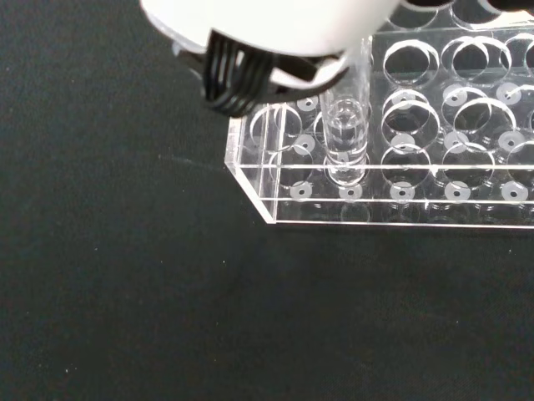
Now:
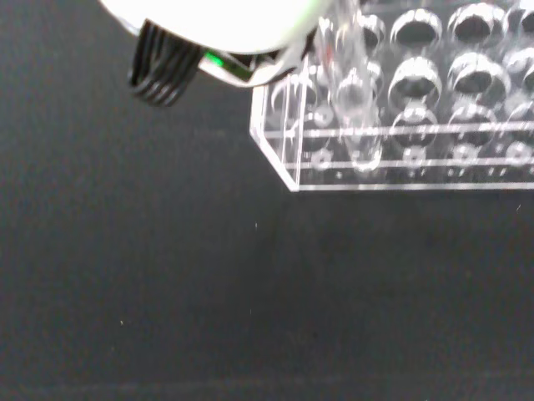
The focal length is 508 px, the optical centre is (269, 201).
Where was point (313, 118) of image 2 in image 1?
[292, 148]
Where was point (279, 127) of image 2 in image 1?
[256, 157]
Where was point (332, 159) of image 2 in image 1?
[313, 192]
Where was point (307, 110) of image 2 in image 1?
[286, 140]
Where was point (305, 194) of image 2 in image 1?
[282, 228]
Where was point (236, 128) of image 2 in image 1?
[204, 156]
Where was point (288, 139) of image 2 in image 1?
[266, 169]
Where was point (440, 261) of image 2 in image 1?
[432, 309]
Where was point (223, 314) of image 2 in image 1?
[185, 367]
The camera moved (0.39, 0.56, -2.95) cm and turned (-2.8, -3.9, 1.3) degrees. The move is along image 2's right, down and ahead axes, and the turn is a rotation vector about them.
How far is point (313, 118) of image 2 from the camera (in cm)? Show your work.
Same point in image 1: (292, 148)
Lens distortion: small
Corrected for the turn = (292, 148) rotated by (2.8, 3.9, -1.3) degrees = (326, 121)
Disparity in x = 326 - 313 = 13 px
Pixels from centre = 326 - 269 = 57 px
Depth = (focal length * move right - pixels from centre * move ahead) / disparity = (508 * 0.39 - 57 * (-2.95)) / 13 = (198.12 - (-168.15)) / 13 = 366.27 / 13 = 28.2 cm
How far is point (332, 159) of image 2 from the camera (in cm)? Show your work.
Same point in image 1: (313, 192)
Lens distortion: small
Corrected for the turn = (313, 192) rotated by (2.8, 3.9, -1.3) degrees = (348, 166)
Disparity in x = 348 - 332 = 16 px
Pixels from centre = 348 - 269 = 79 px
Depth = (focal length * move right - pixels from centre * move ahead) / disparity = (508 * 0.39 - 79 * (-2.95)) / 16 = (198.12 - (-233.05)) / 16 = 431.17 / 16 = 26.9 cm
